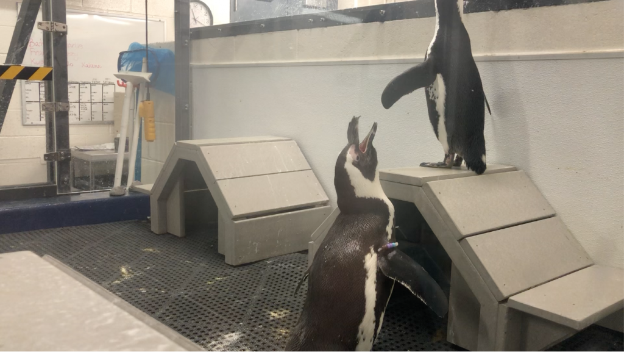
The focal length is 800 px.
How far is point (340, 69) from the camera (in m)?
4.11
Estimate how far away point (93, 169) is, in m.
4.67
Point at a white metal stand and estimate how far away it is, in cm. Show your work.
Location: (124, 124)
Opposite edges: (115, 195), (133, 72)
Size in pixels = sqrt((133 - 115)**2 + (195 - 72)**2) = 124 px
Real size ~ 72.0 cm
Depth = focal length * real size / size in pixels = 800 * 72.0 / 124 = 464.5 cm
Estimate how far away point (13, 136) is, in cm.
426.1
